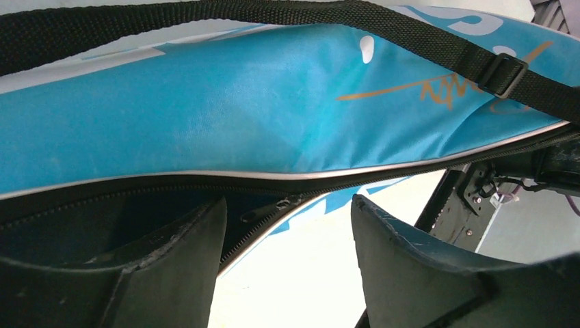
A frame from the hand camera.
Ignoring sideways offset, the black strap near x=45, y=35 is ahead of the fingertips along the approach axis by 23mm.
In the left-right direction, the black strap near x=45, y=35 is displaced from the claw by 88mm to the left.
